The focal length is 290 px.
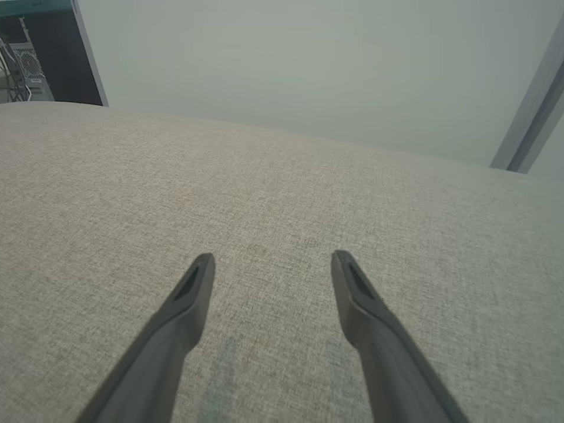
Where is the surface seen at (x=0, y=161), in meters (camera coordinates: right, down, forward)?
(-0.276, -0.049, 0.268)

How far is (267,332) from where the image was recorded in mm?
131

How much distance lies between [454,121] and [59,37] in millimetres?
1485

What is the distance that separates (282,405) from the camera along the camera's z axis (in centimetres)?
10.8

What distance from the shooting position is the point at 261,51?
0.595 m

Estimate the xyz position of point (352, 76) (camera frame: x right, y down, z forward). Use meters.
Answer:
(0.132, -0.252, 0.568)

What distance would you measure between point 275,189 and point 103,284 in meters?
0.135

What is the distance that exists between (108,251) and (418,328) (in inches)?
6.92

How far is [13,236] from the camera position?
0.585ft

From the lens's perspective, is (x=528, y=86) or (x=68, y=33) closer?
(x=528, y=86)

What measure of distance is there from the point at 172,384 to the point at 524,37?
0.647 meters

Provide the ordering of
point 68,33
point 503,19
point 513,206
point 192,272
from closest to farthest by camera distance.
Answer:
1. point 192,272
2. point 513,206
3. point 503,19
4. point 68,33

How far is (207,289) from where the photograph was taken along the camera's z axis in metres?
0.094

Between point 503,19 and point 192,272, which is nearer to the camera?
point 192,272

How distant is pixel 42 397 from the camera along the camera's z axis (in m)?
0.105

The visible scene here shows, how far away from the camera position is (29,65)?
3.527ft

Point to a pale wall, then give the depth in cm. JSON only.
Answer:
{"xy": [304, 64], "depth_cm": 58.5}

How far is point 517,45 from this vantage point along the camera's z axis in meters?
0.475
